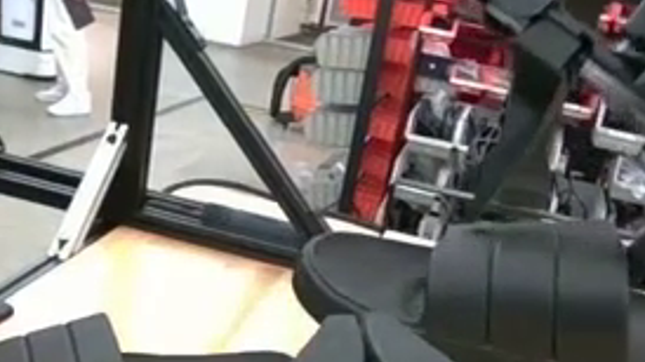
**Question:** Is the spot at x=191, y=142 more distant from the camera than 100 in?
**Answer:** Yep

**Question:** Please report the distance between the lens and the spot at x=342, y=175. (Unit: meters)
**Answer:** Roughly 2.723 m

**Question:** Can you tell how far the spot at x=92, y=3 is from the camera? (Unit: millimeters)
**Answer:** Roughly 3517 mm

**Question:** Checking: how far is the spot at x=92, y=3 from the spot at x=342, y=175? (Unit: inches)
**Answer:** Roughly 62.7 in

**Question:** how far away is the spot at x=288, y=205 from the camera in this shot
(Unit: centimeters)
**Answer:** Roughly 73.6 cm

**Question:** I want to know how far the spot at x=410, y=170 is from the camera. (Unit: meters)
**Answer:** Roughly 2.303 m

